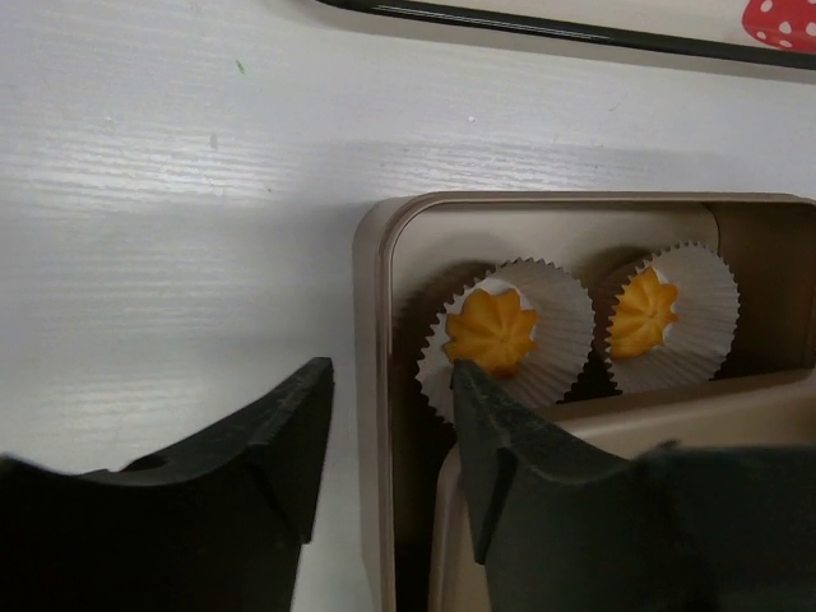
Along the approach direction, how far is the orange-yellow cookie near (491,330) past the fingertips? around 1.8 inches
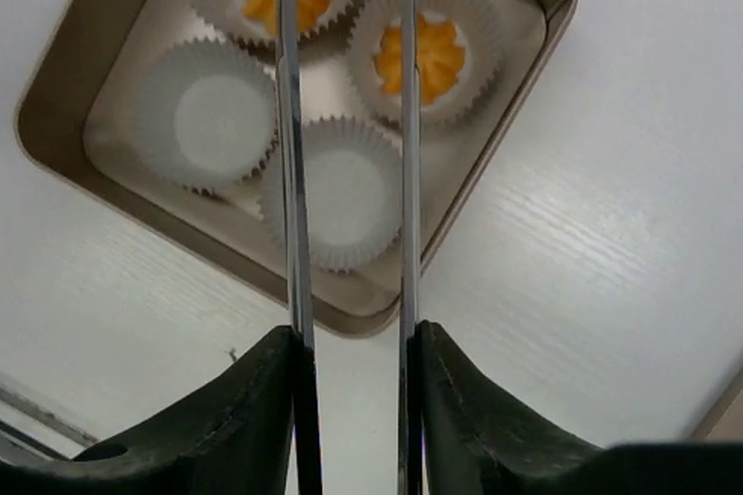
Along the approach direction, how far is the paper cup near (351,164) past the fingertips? around 5.5 inches
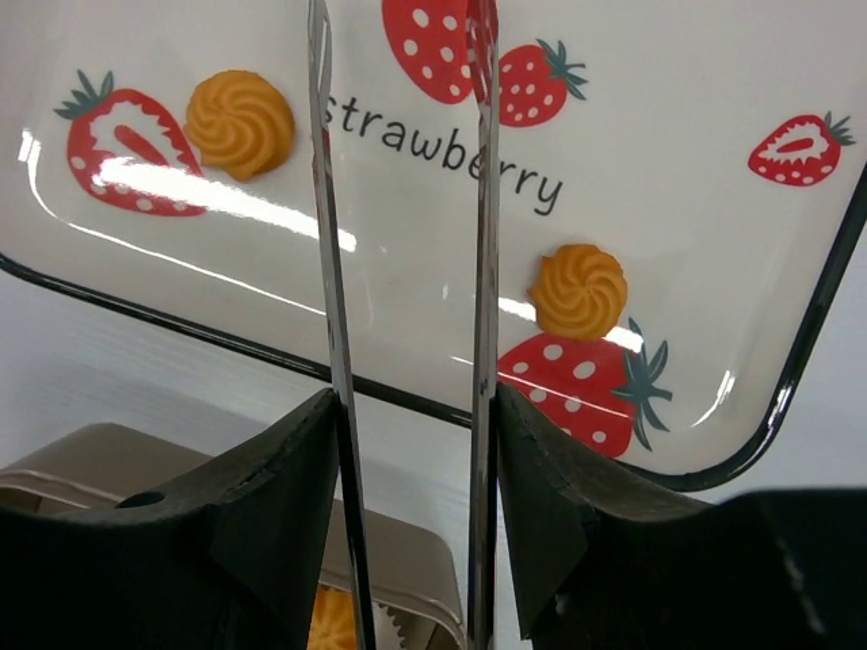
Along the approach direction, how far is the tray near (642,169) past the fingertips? around 4.6 inches
